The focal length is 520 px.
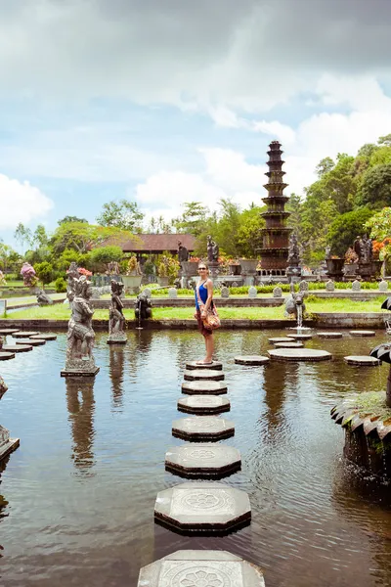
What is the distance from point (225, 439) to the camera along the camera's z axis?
6785 millimetres

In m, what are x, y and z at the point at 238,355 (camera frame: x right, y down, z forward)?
(1.08, 1.58, 13.17)

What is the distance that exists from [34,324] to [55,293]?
71.9 feet

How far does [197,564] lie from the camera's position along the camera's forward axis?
3840 mm

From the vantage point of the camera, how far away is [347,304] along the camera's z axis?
73.5 ft

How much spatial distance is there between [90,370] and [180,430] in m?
4.20

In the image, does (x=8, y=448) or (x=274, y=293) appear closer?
(x=8, y=448)

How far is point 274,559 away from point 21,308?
26.7m

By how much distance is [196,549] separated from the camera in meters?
4.15

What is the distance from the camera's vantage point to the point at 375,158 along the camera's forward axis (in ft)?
233

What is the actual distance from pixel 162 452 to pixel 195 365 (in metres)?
4.93

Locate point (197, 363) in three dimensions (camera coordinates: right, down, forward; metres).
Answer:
(0.05, 1.53, 11.30)

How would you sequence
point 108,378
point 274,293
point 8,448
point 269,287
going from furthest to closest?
point 269,287 > point 274,293 > point 108,378 > point 8,448

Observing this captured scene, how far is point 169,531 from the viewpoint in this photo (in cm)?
442

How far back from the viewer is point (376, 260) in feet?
142

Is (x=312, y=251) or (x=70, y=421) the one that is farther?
(x=312, y=251)

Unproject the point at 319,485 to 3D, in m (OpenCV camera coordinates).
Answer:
(1.26, 1.96, 5.28)

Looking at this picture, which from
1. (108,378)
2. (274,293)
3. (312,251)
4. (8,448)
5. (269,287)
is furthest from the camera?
(312,251)

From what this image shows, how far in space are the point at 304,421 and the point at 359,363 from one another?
4.57 meters

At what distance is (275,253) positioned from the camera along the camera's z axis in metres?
48.1

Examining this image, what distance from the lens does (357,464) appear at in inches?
227

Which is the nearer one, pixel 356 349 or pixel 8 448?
pixel 8 448

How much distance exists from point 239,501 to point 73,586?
1.71 metres
